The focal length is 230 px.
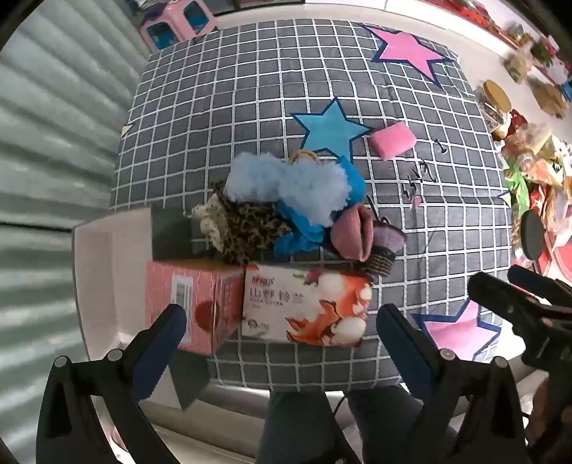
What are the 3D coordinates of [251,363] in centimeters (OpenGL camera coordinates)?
(-5.6, -21.4, -32.2)

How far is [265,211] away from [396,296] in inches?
9.54

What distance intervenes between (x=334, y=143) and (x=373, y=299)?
258 millimetres

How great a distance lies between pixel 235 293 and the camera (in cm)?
25.1

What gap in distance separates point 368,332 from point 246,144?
14.39 inches

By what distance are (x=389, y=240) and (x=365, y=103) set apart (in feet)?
0.830

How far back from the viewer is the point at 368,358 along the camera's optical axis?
308 mm

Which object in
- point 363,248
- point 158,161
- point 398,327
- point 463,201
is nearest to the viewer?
point 398,327

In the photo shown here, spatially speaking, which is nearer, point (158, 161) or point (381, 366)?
point (381, 366)

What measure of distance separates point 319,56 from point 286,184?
0.332m

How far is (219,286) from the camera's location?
8.00 inches

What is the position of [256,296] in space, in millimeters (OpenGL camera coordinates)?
(-38, -82, -278)

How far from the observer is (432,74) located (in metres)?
0.341

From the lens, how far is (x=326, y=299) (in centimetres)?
26.8

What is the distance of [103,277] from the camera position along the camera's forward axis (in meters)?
0.274

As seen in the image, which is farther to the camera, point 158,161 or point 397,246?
point 158,161

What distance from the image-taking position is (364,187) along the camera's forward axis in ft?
0.919

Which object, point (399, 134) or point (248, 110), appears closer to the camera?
point (399, 134)

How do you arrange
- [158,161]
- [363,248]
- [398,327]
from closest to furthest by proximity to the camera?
1. [398,327]
2. [363,248]
3. [158,161]

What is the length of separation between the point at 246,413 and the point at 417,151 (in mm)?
1066

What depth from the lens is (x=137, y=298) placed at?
26.4 centimetres

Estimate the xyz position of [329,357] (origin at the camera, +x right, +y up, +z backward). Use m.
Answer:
(0.069, -0.197, -0.314)

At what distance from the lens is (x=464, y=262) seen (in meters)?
0.313
